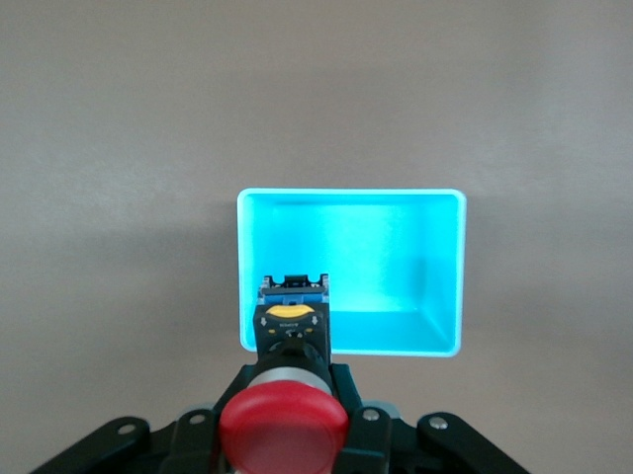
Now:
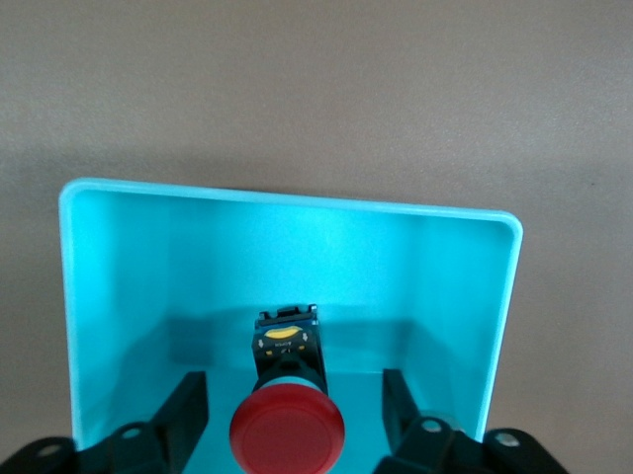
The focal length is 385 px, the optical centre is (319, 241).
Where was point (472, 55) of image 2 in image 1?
[445, 109]
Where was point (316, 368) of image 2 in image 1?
moved
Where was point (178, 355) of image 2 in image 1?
hidden
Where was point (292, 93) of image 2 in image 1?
[340, 141]
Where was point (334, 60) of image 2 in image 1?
[363, 120]
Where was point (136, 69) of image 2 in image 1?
[254, 136]
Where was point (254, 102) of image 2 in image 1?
[319, 148]
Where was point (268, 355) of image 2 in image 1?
moved
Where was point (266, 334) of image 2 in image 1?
moved
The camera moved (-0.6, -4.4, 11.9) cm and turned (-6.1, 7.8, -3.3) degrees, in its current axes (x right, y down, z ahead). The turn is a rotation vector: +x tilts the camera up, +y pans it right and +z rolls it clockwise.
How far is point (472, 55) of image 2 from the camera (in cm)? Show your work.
Match in image 1: (445, 109)
Lens distortion: small
Without the rotation = (445, 109) rotated by (6.1, -7.8, 3.3) degrees = (402, 73)
Disparity in x = 402 − 472 = -70 px
Pixels from centre = 402 − 319 = 83 px
Depth = (focal length × move right − pixels from centre × move ahead) ÷ disparity = (385 × (-0.6) − 83 × 11.9) ÷ (-70) = (-231 − 987.7) ÷ (-70) = -1218.7 ÷ (-70) = 17.4 cm
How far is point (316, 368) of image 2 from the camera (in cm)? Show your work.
Match in image 1: it moved, so can't triangulate
Depth ≈ 14.4 cm
